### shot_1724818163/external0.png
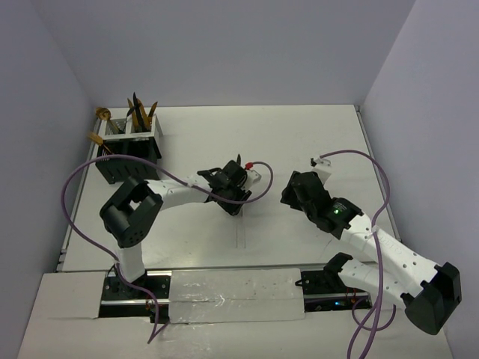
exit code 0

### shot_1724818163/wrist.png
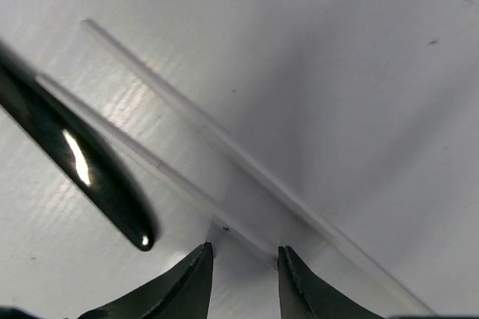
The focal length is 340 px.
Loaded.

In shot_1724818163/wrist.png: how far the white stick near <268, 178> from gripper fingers 3.4 centimeters
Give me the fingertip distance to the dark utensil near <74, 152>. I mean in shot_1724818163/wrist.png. 7.7 centimeters
